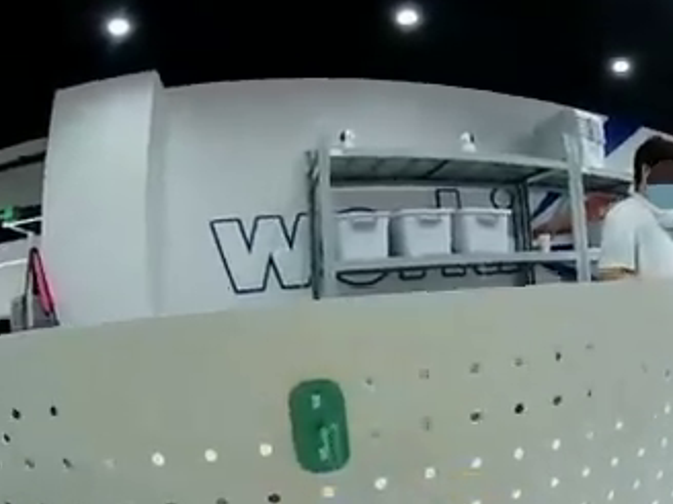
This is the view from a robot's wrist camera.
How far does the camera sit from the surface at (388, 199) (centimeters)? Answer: About 276.3 cm.
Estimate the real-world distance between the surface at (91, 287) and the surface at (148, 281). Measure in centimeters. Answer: About 35.0 cm.
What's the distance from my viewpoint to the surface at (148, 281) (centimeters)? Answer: About 224.8 cm.
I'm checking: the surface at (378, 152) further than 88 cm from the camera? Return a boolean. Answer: True
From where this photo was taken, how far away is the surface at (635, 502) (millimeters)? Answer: About 208 mm.
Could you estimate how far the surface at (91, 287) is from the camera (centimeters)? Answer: About 215.0 cm.
